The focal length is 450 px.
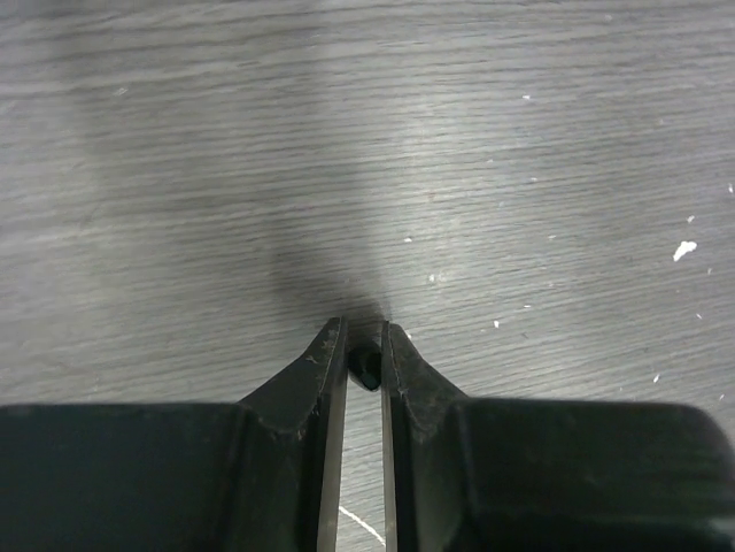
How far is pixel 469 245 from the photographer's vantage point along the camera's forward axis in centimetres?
15.0

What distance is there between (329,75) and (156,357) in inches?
3.83

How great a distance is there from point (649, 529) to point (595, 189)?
14.7 centimetres

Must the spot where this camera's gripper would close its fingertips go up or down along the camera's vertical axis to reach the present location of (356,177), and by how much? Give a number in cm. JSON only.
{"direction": "up", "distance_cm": 4.6}

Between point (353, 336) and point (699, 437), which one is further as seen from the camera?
point (353, 336)

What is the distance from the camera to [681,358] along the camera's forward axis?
7.92 inches

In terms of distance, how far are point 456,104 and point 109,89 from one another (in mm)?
92

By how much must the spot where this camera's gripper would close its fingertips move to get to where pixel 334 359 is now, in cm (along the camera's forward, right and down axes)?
(-4.3, -0.6, 0.2)

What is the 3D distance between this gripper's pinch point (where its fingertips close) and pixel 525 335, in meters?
0.067

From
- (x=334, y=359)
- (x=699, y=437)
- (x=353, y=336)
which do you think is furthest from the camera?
(x=353, y=336)

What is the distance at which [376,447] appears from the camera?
0.175 metres

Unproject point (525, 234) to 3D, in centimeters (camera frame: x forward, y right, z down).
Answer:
(15.4, 5.4, -1.5)

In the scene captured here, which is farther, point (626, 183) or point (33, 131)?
point (626, 183)

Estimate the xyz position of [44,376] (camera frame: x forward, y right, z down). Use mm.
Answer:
(131, -96, 29)

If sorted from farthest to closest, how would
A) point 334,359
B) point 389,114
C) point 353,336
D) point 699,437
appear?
1. point 353,336
2. point 389,114
3. point 334,359
4. point 699,437

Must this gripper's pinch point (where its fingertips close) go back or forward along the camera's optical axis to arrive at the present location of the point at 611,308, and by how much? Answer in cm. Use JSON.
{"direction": "forward", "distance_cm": 2.9}

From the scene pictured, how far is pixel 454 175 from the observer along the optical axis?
139 millimetres

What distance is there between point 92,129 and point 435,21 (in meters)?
0.093

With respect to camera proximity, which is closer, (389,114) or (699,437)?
(699,437)

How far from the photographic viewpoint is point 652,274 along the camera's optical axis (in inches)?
6.96

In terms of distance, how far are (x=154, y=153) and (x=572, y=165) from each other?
0.418 ft

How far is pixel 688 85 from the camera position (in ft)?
0.485

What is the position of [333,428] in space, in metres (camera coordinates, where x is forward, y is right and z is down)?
(0.094, -0.007, 0.032)

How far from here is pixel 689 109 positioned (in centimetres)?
15.2

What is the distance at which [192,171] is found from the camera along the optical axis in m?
0.120

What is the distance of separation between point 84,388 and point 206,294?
1.87 inches

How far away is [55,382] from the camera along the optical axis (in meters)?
0.133
